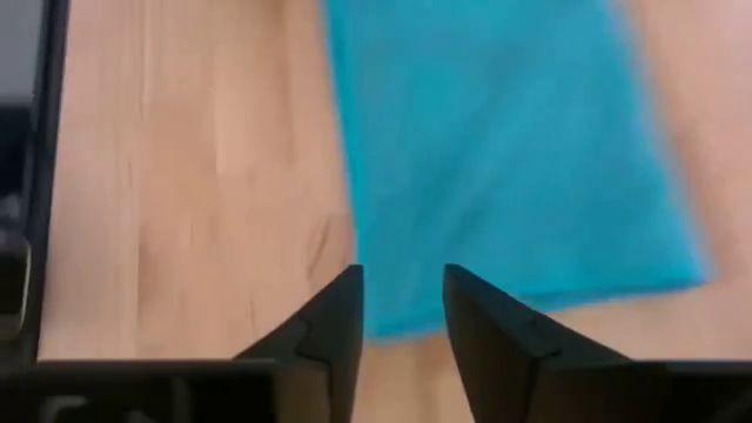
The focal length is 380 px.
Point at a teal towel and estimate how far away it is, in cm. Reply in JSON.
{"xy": [512, 183], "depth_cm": 17.7}
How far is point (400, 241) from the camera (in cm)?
17.8
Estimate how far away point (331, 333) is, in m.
0.067
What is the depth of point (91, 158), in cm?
21.6
